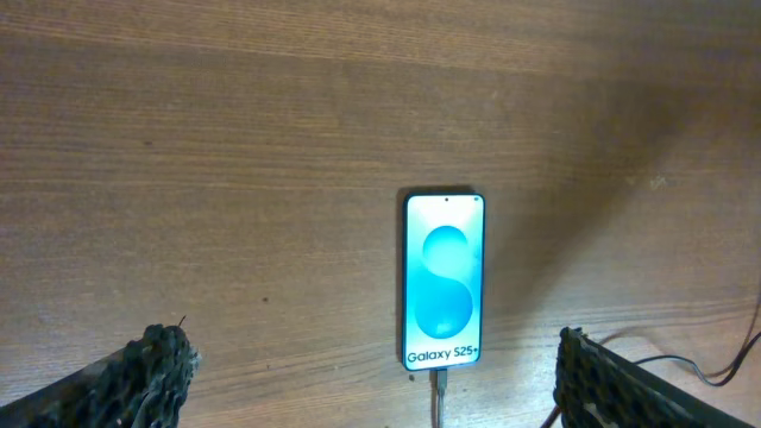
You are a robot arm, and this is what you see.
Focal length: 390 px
Compute the real length of the phone at (445, 218). (Unit: cm) Format: JSON
=> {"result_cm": 15.7}
distance from camera to the phone at (445, 218), in cm? Format: JSON
=> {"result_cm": 33.7}
